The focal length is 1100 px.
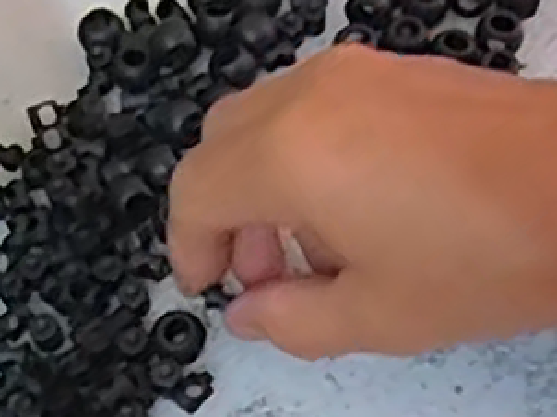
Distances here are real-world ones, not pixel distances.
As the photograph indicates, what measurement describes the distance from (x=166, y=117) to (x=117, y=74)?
0.99 inches

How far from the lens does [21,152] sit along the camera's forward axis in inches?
13.85

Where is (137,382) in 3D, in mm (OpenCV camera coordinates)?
(-40, 49, 309)

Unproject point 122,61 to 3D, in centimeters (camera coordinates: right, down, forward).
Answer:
(-5.1, -4.8, 36.3)

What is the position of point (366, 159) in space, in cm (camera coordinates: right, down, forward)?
(1.9, -1.1, 24.4)

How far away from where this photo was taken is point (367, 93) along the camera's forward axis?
251 millimetres

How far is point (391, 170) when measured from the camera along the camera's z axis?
243 mm

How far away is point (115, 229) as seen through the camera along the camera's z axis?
334mm

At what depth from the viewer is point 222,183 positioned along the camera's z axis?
0.273 meters

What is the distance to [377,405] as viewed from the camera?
1.024 ft

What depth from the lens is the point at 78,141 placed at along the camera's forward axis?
35.1cm

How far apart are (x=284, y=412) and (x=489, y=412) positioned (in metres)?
0.058

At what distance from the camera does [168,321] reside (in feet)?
1.033

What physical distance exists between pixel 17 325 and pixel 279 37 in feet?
0.419

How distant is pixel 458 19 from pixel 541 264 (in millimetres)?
159

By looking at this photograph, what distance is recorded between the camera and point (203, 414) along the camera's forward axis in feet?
1.019
